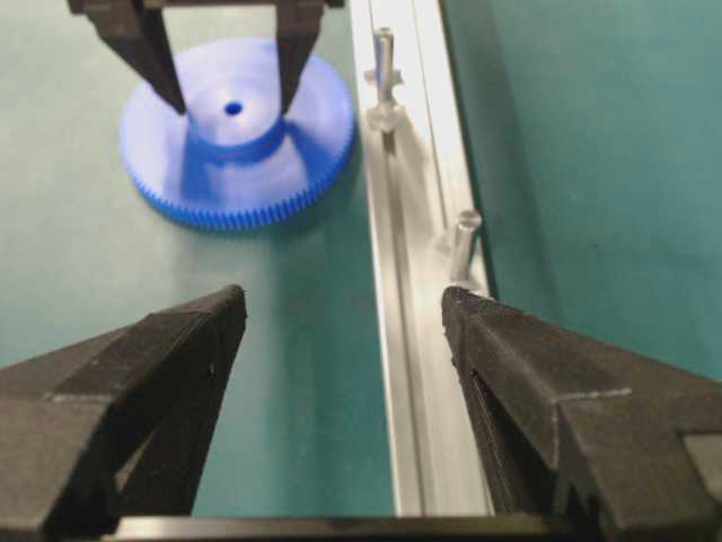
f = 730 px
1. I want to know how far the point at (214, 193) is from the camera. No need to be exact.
Close to 17 in.
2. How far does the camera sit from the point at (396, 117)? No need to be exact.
It's about 18 in away.
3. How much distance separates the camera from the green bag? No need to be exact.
I can't see the green bag here.
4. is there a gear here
yes
